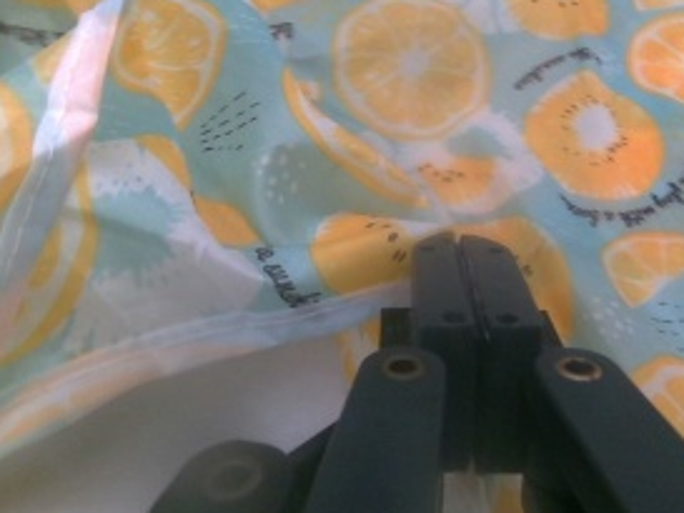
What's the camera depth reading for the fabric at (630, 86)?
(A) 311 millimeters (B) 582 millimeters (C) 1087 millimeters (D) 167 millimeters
(D) 167 millimeters
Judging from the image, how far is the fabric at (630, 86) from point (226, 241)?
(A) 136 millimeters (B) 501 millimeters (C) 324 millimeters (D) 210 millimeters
(A) 136 millimeters
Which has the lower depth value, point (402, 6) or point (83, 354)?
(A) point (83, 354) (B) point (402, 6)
(A) point (83, 354)
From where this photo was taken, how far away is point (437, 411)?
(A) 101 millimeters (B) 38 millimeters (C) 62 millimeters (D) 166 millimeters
(C) 62 millimeters
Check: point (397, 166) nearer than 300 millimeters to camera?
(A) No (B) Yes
(B) Yes
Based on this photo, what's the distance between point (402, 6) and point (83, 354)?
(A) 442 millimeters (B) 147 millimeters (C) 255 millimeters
(B) 147 millimeters
